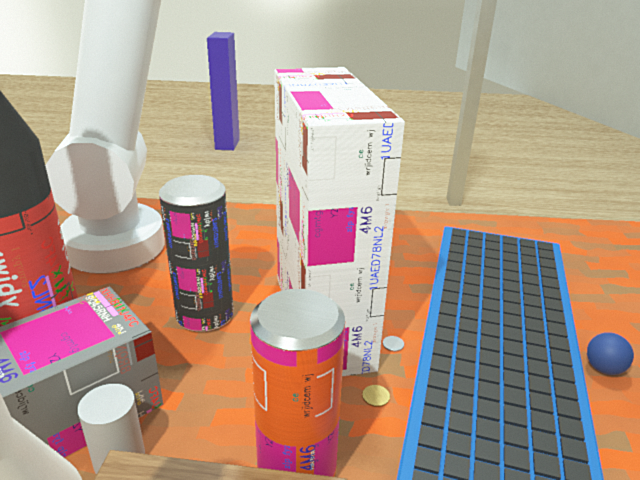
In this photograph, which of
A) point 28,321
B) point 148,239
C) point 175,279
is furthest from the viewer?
point 148,239

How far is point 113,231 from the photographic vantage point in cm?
56.4

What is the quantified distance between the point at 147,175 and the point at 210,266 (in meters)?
2.62

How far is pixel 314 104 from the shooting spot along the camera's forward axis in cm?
37.0

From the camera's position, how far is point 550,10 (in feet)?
13.69

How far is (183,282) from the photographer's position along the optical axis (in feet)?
1.51

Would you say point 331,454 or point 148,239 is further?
point 148,239

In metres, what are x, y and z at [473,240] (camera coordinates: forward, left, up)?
(0.613, -0.173, -0.001)

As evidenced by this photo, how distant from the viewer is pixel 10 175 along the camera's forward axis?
0.35m

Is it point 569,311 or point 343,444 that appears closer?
point 343,444

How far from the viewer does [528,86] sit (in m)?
4.52

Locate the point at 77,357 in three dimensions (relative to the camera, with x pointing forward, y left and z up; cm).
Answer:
(35.3, 15.8, -7.6)

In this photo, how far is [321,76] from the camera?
43.9 centimetres

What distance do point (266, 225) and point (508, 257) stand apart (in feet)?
0.93

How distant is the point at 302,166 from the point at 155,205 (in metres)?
0.39

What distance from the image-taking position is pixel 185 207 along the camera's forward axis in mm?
422

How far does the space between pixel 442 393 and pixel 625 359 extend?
0.16m
